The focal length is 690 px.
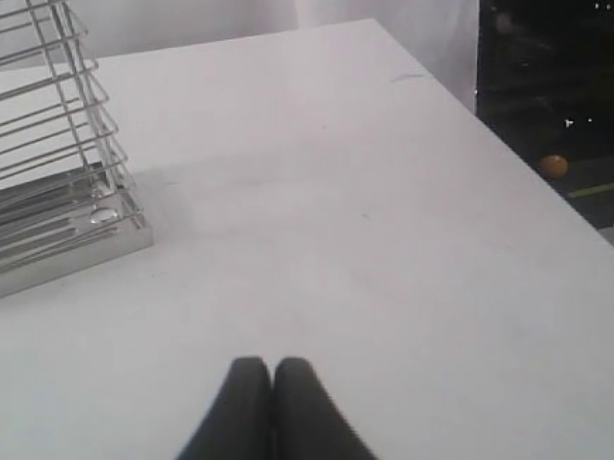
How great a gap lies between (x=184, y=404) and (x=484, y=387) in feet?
0.45

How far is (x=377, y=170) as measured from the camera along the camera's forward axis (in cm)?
47.7

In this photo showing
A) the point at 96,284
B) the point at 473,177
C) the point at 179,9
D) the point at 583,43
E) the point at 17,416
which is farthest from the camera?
the point at 583,43

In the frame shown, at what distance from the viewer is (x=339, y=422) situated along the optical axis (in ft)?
0.30

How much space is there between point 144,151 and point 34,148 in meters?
0.09

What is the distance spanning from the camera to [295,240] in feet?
1.37

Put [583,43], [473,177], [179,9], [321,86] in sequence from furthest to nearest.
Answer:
[583,43], [179,9], [321,86], [473,177]

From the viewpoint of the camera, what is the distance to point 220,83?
610 mm

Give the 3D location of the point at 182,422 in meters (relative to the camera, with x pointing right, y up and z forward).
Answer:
(-0.056, -0.086, 0.310)

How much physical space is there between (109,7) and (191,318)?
44.7 cm

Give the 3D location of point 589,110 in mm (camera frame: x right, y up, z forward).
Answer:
(779, 331, 2002)

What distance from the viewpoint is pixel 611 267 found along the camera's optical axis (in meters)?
0.38

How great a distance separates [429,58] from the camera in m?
0.79

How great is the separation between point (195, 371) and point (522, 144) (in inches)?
66.01

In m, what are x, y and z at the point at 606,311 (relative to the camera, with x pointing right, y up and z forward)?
(0.147, -0.040, 0.357)

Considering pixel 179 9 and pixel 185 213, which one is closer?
pixel 185 213

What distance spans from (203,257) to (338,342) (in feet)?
0.35

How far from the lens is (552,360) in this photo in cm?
33.2

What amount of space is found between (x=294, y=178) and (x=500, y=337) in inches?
7.35

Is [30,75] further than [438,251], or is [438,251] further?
[30,75]

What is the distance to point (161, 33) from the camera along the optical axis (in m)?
0.72

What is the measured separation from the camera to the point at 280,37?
0.69 m
